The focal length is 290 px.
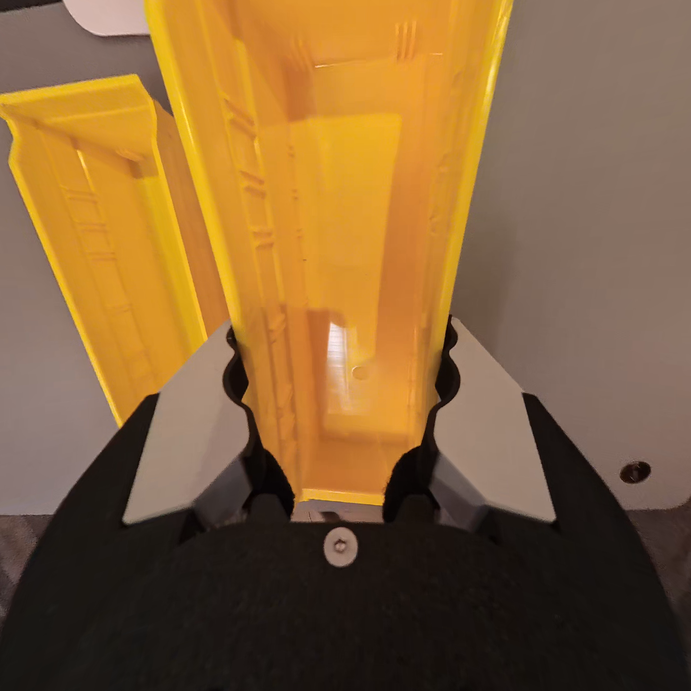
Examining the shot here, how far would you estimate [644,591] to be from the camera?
0.048 meters

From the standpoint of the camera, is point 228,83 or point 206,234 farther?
point 206,234

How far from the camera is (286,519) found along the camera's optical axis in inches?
2.24

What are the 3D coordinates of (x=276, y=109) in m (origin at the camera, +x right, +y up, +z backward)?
(-0.037, 0.126, -0.155)

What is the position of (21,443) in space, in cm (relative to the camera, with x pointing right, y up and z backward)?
(-46.2, -14.0, -41.3)

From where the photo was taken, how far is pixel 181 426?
76 mm

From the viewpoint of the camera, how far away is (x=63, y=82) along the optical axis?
0.863 ft

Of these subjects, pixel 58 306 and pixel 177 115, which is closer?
pixel 177 115

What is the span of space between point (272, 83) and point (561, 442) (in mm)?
199

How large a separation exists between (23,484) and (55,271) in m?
0.442

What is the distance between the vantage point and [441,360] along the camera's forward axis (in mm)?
119

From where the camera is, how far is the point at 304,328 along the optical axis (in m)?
0.211

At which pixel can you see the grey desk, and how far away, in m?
[579, 261], 0.289 m

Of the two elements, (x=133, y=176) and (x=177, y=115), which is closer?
(x=177, y=115)

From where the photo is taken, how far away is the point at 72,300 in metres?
0.226

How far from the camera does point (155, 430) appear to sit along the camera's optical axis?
0.075 meters

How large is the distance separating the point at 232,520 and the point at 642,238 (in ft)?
1.321

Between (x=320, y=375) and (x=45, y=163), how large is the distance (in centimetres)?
25.4
